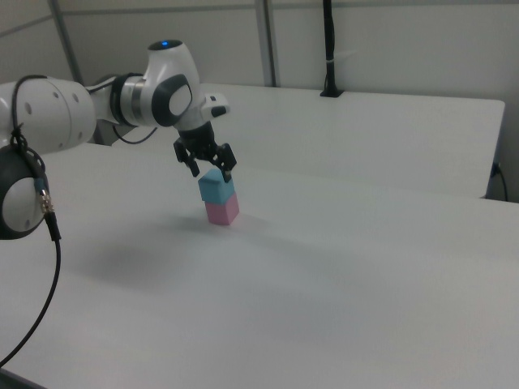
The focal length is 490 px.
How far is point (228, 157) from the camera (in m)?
1.096
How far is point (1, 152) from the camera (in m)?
0.601
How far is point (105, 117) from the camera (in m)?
0.951
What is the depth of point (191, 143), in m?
1.071
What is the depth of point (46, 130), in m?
0.675
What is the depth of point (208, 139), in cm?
107.7
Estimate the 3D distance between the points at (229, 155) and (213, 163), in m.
0.042
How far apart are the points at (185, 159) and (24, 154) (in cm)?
56.2
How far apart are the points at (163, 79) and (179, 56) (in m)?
0.065
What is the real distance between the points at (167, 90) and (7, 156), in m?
0.366
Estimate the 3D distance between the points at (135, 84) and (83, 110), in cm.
21.5
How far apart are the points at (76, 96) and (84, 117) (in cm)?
3.2
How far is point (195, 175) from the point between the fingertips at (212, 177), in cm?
4.4
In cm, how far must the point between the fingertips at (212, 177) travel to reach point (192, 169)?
5.0
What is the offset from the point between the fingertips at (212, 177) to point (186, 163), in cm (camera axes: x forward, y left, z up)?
-1.3, 5.8, 3.4
